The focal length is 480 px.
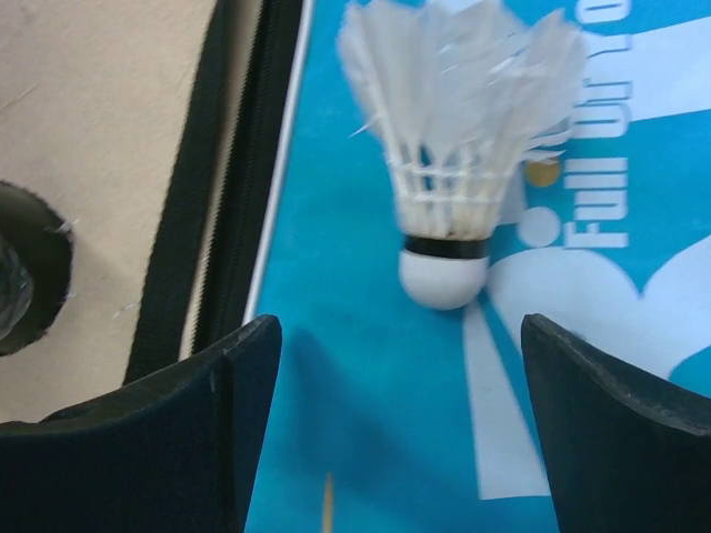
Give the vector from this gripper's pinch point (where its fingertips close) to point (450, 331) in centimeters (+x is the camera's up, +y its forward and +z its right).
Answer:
(-0.4, 1.0, 1.8)

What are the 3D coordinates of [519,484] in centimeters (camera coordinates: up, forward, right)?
(-7.0, 14.8, 5.2)

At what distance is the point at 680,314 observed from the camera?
0.459 ft

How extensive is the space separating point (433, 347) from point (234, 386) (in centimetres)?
7.2

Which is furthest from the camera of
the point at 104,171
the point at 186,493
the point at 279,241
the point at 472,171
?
the point at 104,171

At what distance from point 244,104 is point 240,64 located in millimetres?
19

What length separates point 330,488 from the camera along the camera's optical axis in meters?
0.158

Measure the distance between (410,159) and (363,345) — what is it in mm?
68

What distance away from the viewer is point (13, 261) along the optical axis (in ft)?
0.564

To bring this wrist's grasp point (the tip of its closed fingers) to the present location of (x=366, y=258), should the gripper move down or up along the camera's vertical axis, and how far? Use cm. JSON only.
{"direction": "up", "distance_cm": 2.0}

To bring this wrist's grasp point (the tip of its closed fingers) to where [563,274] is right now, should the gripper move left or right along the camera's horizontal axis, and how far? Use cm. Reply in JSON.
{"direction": "right", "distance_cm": 5.4}

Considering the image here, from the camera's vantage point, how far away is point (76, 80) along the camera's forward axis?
0.672ft

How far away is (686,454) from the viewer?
5.7cm

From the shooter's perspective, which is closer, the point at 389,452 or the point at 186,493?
the point at 186,493

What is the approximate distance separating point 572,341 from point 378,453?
0.077m

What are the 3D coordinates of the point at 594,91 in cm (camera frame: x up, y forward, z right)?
(5.7, 15.0, 7.8)

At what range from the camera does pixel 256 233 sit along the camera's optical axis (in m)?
0.176

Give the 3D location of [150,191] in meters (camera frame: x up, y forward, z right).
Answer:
(0.029, 0.193, -0.078)

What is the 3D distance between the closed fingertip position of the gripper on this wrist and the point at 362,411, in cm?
3.5

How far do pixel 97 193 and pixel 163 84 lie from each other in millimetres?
50

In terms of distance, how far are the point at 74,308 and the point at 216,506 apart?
0.410ft

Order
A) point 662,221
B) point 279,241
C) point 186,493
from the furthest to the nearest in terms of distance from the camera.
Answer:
point 279,241
point 662,221
point 186,493

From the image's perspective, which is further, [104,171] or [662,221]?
[104,171]

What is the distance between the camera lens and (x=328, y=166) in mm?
172

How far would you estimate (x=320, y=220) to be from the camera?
0.560 ft

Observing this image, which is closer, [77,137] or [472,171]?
[472,171]

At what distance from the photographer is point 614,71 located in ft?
0.484
